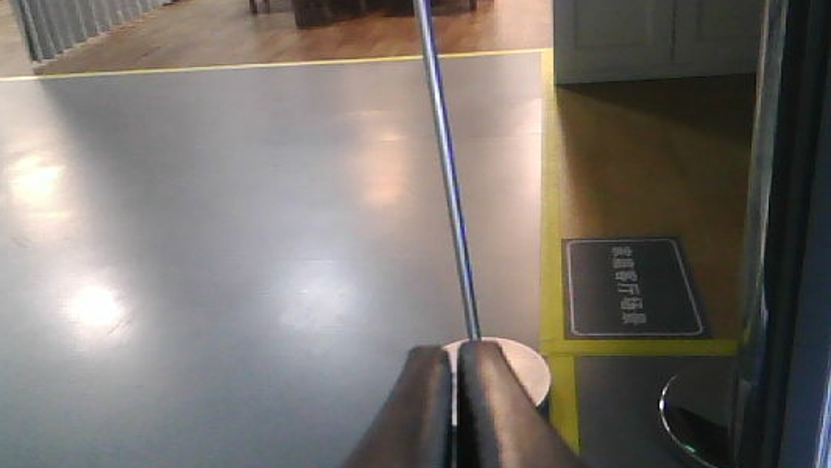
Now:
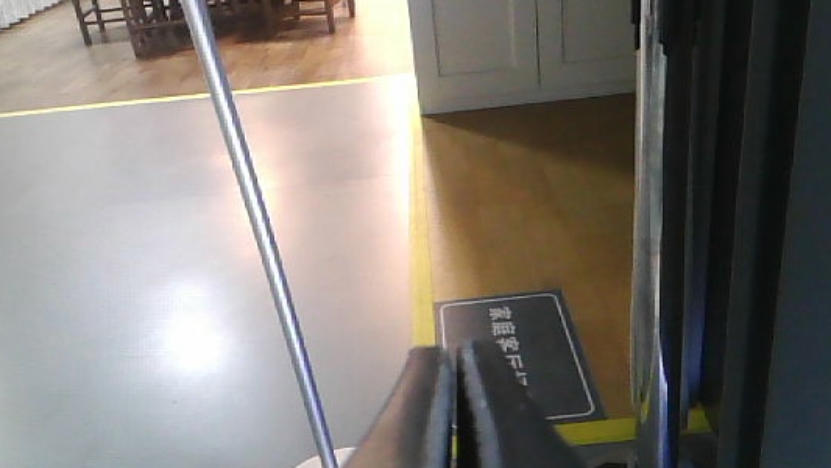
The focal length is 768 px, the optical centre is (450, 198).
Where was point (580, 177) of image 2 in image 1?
[705, 144]
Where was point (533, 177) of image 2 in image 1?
[660, 142]
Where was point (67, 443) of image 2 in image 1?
[256, 318]
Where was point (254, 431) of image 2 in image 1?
[406, 322]
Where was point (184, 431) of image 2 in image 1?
[349, 317]
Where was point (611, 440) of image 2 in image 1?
[715, 355]
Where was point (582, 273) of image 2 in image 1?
[700, 224]
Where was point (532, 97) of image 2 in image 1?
[663, 73]
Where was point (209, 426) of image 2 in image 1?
[369, 315]
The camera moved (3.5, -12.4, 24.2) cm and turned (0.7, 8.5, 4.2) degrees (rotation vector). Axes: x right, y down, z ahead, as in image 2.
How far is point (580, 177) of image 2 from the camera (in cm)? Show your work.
Match in image 1: (705, 144)
Lens distortion: small
Corrected for the turn = (705, 144) rotated by (-0.7, -8.5, -4.2) degrees = (579, 141)
Parallax in y = 141 - 177 = -36 px
Pixels from centre = 141 - 198 = -57 px
Depth = (focal length · move down - pixels from centre · move ahead) / parallax = (768 · (-12.4) - (-57) · 24.2) / (-36) = (-9523.2 - (-1379.4)) / (-36) = -8143.8 / (-36) = 226.2 cm
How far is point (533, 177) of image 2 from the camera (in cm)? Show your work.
Match in image 1: (660, 142)
Lens distortion: small
Corrected for the turn = (660, 142) rotated by (-0.7, -8.5, -4.2) degrees = (537, 142)
Parallax in y = 142 - 177 = -35 px
Pixels from centre = 142 - 198 = -56 px
Depth = (focal length · move down - pixels from centre · move ahead) / parallax = (768 · (-12.4) - (-56) · 24.2) / (-35) = (-9523.2 - (-1355.2)) / (-35) = -8168 / (-35) = 233.4 cm
